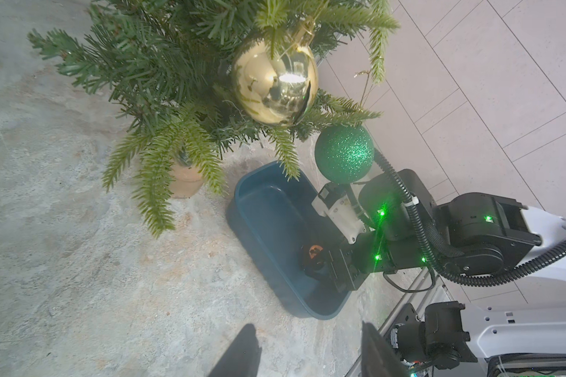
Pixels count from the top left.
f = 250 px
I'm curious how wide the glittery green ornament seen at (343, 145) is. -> Around 5.4cm.
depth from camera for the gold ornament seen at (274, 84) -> Around 15.2cm.
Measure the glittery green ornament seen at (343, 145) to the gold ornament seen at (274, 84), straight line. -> Around 8.7cm.
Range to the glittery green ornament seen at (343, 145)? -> Around 21.8cm.
